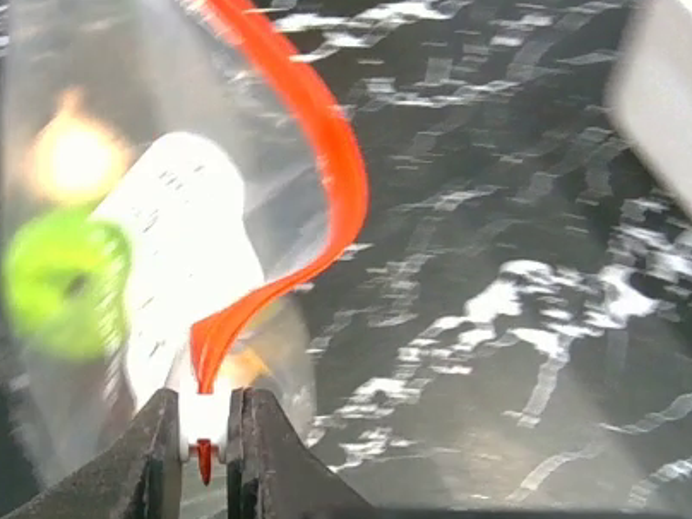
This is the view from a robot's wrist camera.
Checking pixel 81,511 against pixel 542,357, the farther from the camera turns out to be pixel 542,357.
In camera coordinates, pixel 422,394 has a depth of 40 centimetres.
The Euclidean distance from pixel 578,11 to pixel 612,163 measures 10 centimetres.
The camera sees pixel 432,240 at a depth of 43 centimetres.
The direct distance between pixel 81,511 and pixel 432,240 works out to 36 centimetres.
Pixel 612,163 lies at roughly 44 centimetres from the camera.
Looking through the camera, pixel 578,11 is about 48 centimetres away.
